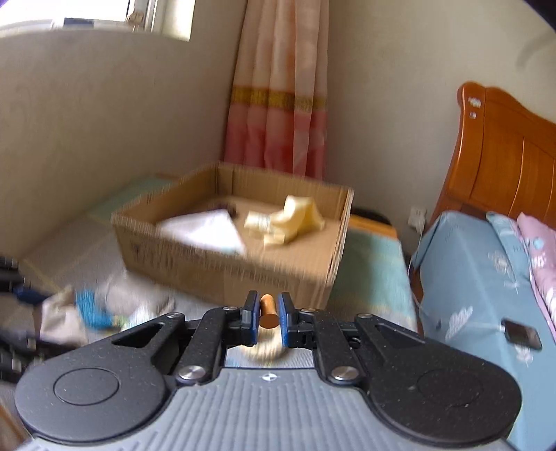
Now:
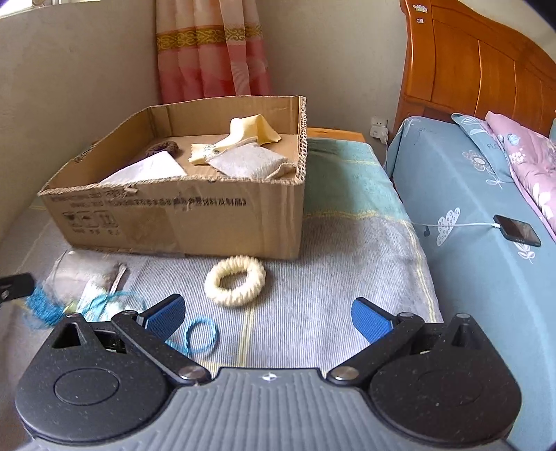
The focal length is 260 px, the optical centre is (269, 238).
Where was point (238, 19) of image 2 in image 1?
[308, 90]
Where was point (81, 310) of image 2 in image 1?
[130, 324]
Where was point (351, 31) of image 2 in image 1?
[408, 117]
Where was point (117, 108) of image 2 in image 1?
[184, 147]
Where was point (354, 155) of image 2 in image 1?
[383, 252]
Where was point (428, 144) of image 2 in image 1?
[458, 241]
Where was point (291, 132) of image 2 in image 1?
[335, 218]
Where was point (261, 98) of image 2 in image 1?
[316, 183]
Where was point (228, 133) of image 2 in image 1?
[281, 206]
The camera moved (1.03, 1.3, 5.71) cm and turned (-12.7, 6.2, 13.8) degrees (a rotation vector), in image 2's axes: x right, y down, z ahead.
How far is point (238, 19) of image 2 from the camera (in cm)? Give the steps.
In image 1: (308, 90)
Lens distortion: too large to triangulate
Depth by eye ≈ 59.4 cm
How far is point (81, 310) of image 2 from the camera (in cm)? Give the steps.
In image 1: (130, 324)
Lens distortion: too large to triangulate
Depth by eye ≈ 15.8 cm
